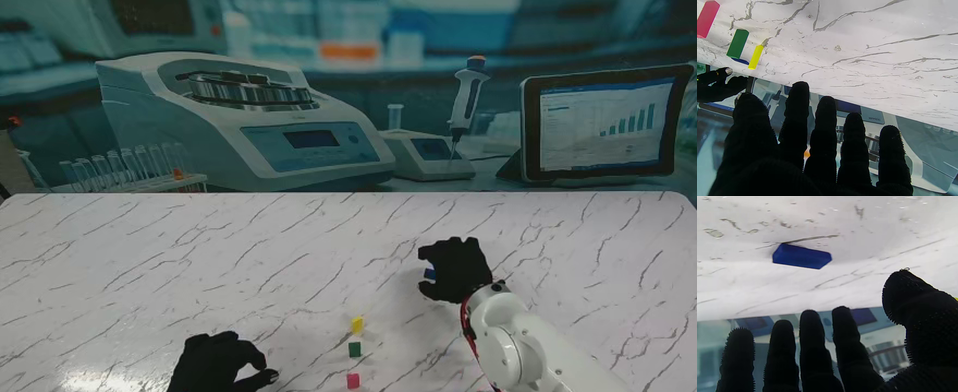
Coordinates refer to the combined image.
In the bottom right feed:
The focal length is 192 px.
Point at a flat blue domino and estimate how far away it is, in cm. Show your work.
Position in the image: (801, 256)
Endpoints: (774, 252), (830, 261)
Span in pixels = sqrt((830 - 774)^2 + (261 - 252)^2) = 57 px
Real span: about 4.4 cm
Depth = focal length * real span / span in pixels = 192 * 4.4 / 57 = 14.8 cm
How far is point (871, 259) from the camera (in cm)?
17.3
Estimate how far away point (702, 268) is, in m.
0.14
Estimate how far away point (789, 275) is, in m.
0.18
